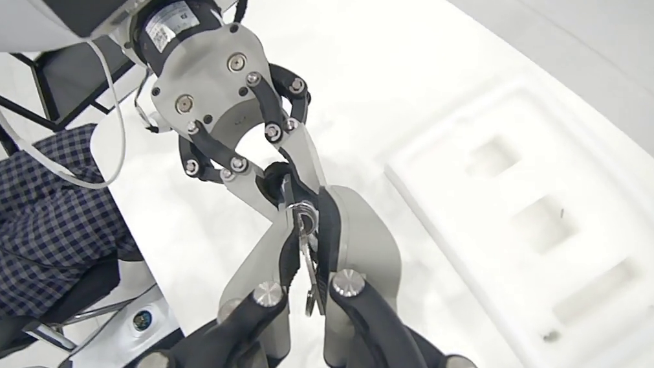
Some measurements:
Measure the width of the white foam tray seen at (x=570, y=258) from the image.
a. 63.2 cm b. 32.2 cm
b
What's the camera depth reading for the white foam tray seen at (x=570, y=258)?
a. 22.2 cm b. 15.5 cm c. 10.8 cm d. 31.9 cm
d
